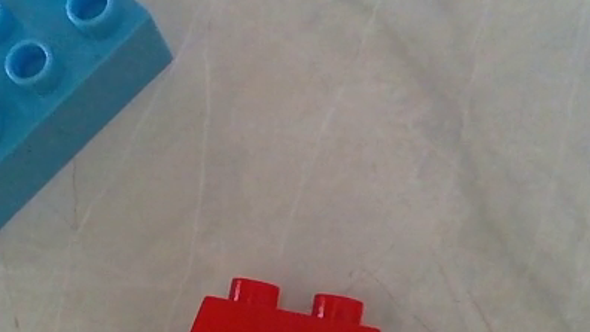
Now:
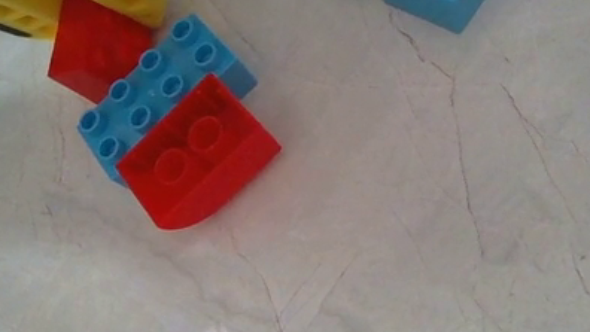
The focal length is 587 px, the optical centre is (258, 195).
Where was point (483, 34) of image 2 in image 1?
[0, 269]
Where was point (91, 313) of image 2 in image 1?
out of view
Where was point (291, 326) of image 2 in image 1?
out of view
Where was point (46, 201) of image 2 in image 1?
out of view
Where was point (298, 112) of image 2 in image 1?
out of view
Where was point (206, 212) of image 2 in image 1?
out of view
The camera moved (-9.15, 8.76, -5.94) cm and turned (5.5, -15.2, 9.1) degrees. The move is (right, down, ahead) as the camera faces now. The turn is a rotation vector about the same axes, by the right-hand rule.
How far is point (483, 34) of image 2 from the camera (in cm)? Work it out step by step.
In image 1: (0, 269)
Lens distortion: small
Without the rotation = (0, 269) rotated by (-5.5, 15.2, -9.1) degrees = (185, 346)
Disparity in y = 346 - 34 = 312 px
Pixels from centre = 346 - 195 = 151 px
Depth = (focal length * move down - pixels from centre * move ahead) / disparity = (587 * 8.76 - 151 * (-5.94)) / 312 = (5142.12 - (-896.94)) / 312 = 6039.06 / 312 = 19.4 cm
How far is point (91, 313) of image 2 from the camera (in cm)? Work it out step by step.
In image 1: out of view, so can't triangulate
Estimated depth ≈ 22.1 cm
